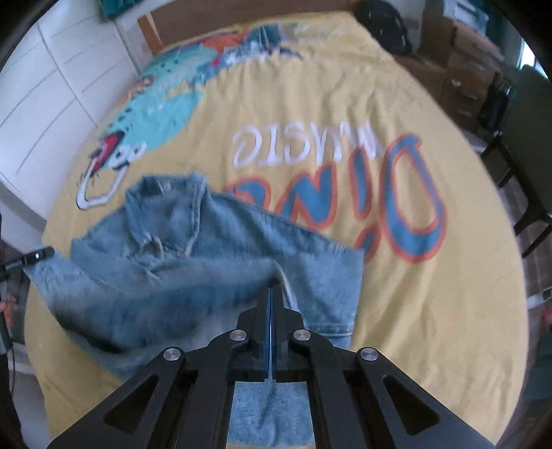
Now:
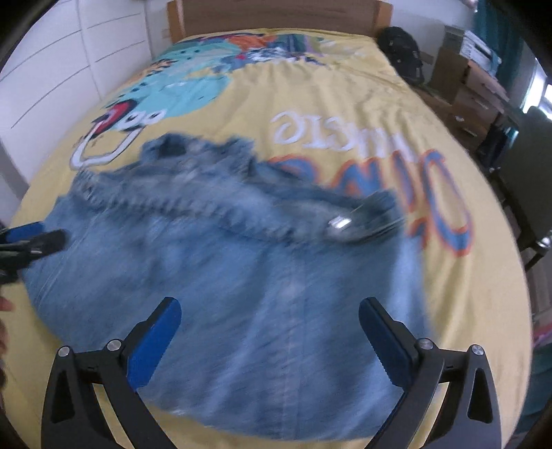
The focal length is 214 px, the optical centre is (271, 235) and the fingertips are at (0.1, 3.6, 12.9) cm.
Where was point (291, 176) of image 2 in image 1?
[237, 206]
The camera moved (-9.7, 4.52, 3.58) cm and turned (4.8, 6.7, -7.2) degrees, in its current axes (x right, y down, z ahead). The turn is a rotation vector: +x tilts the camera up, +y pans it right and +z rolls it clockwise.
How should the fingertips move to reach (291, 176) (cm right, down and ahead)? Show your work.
In image 1: (237, 206)
Lens distortion: small
Corrected for the turn = (237, 206) rotated by (-4.8, -6.7, 7.2) degrees = (214, 218)
Disparity in x = 214 - 291 = -77 px
Pixels from centre = 214 - 271 = -57 px
Depth = (focal length * move right - pixels from centre * move ahead) / disparity = (214 * (-9.7) - (-57) * 3.58) / (-77) = (-2075.8 - (-204.06)) / (-77) = -1871.74 / (-77) = 24.3 cm
Right of the camera ≈ 2.3 cm
Down from the camera ≈ -6.9 cm
From the fingertips = (right, down, depth) - fingertips = (2.3, -6.9, 24.3) - (0.1, 3.6, 12.9) = (2.2, -10.5, 11.4) cm
Between the fingers? no
